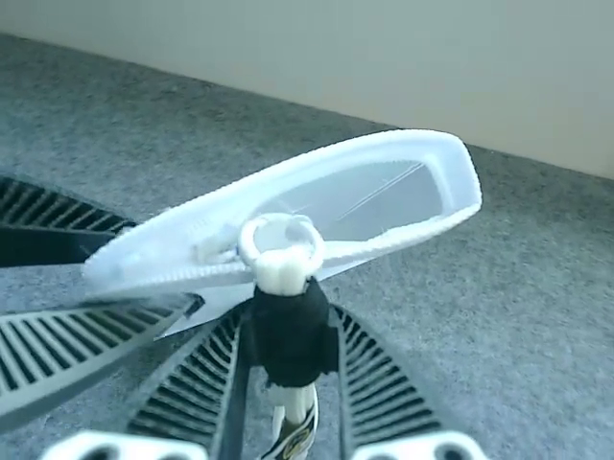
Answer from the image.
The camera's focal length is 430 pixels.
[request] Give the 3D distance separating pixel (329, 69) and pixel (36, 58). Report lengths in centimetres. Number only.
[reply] 34.5
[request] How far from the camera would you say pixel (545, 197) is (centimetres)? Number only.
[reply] 44.1
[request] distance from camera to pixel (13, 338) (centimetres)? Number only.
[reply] 9.9
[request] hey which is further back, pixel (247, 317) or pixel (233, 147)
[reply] pixel (233, 147)
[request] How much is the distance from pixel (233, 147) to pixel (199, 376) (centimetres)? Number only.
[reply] 36.5
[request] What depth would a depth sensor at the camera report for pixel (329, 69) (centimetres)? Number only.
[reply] 48.8
